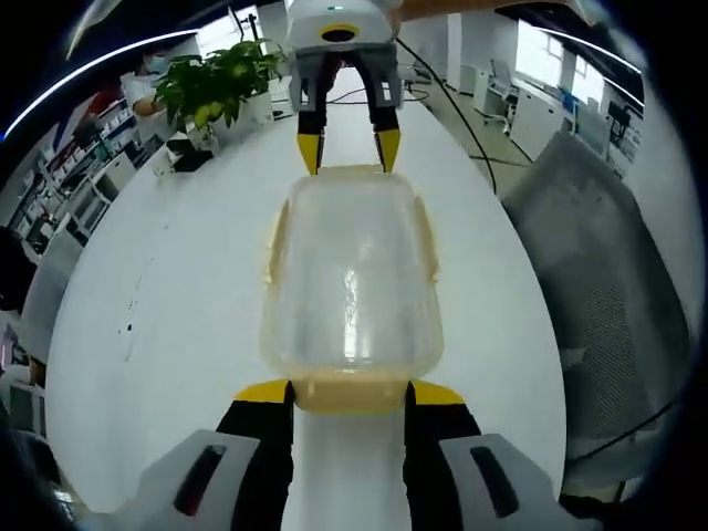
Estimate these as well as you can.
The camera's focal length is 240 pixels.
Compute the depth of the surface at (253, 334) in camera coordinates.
226 mm
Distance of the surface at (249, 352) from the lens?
216 mm
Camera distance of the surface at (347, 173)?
202 mm
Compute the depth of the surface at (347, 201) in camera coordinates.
200 mm
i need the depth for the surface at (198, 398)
187 mm
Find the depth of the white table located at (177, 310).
249 mm
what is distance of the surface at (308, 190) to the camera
197 mm
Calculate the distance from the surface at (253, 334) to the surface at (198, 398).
103 mm
